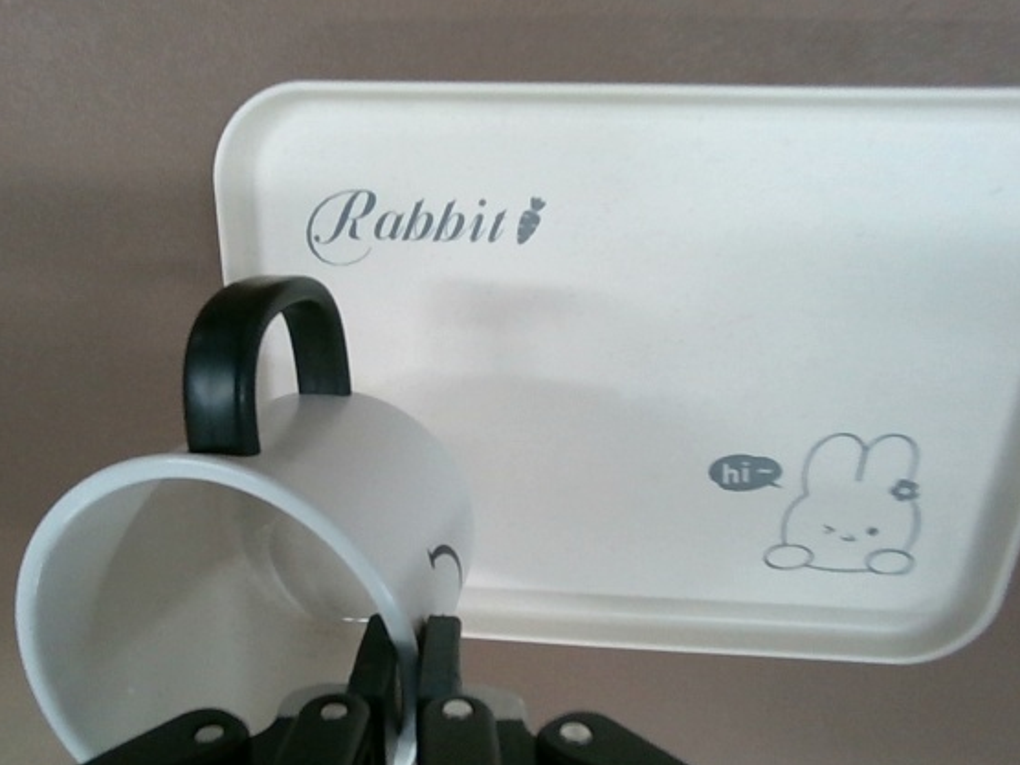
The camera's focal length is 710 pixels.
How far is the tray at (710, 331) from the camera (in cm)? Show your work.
True size ≈ 22.4 cm
Edge pixels: (623, 646), (628, 86)
Size in pixels = √((628 - 623)² + (646 - 86)²) = 560 px
Distance = focal length × true size / size in pixels = 710 × 22.4 / 560 = 28.4 cm
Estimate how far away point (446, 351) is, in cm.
27.5
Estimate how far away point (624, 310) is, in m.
0.26
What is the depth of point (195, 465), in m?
0.14
